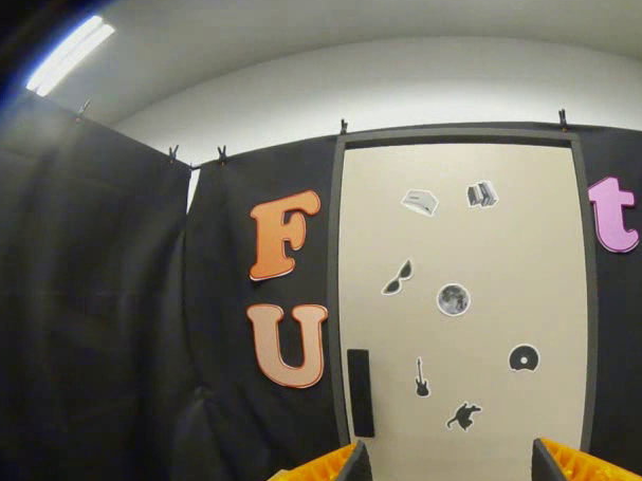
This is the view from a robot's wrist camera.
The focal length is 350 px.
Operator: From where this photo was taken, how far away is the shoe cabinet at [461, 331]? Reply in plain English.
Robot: Its depth is about 0.372 m.
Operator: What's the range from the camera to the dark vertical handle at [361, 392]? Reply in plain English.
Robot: Close to 0.381 m.
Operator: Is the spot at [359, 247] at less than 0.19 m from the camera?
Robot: no
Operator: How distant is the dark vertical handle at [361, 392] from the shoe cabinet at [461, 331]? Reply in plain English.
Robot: Straight line: 0.152 m.
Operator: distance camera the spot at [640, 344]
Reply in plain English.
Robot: Roughly 0.625 m.
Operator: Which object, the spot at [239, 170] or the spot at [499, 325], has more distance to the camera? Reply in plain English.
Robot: The spot at [239, 170] is the farther one.
